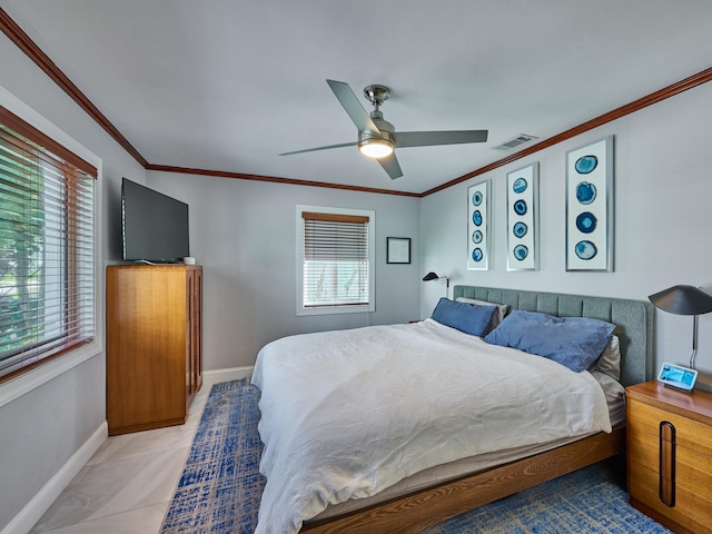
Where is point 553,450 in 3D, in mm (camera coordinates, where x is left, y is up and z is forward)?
(-1174, -1088, 1809)

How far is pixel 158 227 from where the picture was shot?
289cm

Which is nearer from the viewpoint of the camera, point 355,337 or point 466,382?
point 466,382

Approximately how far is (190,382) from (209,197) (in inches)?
81.5

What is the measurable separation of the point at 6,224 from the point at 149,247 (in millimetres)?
1226

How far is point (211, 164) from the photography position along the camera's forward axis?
3.38m

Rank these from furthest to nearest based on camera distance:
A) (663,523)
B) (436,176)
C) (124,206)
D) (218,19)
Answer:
(436,176), (124,206), (663,523), (218,19)

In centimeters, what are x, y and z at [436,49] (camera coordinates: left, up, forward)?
(-43, 115, 160)

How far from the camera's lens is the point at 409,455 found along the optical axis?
1.44 metres

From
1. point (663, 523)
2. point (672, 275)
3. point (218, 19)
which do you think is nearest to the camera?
point (218, 19)

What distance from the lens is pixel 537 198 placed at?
290cm

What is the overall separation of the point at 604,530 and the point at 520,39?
2.61 m

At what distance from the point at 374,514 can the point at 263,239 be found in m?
3.14

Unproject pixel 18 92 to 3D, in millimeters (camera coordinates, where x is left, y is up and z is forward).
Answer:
(1727, 890, 1556)

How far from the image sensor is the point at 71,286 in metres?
2.13

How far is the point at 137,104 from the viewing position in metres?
2.16

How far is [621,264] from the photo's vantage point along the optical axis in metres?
2.29

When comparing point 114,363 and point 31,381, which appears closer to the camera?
point 31,381

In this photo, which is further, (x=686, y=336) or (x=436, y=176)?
(x=436, y=176)

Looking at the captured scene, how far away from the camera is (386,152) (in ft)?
6.48

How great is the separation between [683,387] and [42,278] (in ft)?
12.5

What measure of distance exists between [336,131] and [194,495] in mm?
2771

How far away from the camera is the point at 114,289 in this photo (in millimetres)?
2514
